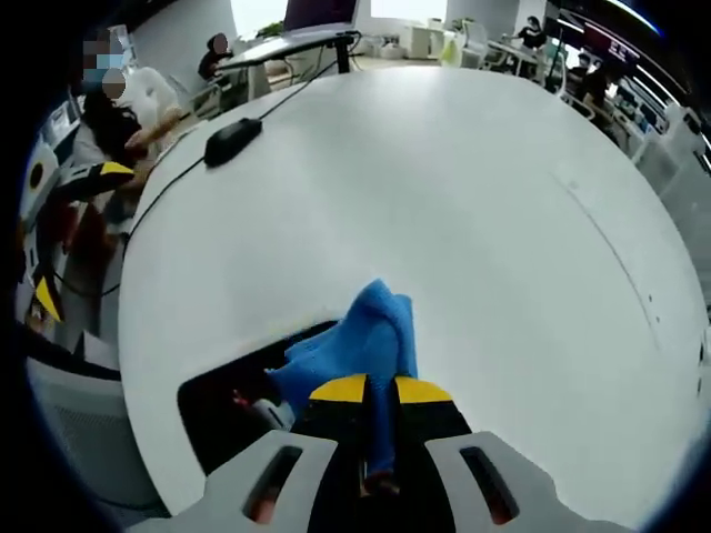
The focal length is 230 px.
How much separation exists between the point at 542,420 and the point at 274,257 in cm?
24.0

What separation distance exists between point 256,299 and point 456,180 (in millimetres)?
207

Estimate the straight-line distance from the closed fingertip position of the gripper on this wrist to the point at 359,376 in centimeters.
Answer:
3.0

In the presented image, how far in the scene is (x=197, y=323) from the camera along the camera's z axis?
150 millimetres

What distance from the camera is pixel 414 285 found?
0.523ft

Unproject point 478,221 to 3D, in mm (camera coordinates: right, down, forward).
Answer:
(93, -43, 183)

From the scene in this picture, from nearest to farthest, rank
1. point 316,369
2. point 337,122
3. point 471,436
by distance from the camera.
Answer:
1. point 471,436
2. point 316,369
3. point 337,122

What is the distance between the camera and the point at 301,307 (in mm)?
155

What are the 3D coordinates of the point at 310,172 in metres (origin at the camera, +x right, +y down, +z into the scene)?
(-0.060, -0.100, 0.218)

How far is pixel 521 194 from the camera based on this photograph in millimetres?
200

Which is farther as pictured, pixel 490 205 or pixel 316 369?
pixel 490 205

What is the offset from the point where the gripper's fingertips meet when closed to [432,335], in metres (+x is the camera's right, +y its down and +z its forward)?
(0.029, -0.014, 0.015)

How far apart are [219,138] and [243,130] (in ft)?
0.119

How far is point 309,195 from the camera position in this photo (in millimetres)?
202

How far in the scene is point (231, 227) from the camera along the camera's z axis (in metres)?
0.192

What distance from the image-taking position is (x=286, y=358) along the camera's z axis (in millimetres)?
132

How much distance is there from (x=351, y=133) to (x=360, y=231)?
0.154m

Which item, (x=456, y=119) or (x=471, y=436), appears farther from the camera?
(x=456, y=119)

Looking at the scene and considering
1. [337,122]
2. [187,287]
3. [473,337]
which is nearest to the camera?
[473,337]

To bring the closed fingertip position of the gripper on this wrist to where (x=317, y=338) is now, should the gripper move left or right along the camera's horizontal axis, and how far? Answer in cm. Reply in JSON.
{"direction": "left", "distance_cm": 4.3}

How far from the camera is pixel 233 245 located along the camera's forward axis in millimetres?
181

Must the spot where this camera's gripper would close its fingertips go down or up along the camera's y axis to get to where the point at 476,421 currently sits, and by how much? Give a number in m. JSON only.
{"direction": "down", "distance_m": 0.040}

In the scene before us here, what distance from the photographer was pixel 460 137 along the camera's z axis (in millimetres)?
246

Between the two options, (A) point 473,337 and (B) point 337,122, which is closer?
(A) point 473,337

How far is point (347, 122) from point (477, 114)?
208 mm

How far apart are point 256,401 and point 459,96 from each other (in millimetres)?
516

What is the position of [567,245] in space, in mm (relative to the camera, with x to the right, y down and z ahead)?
(196, -25, 171)
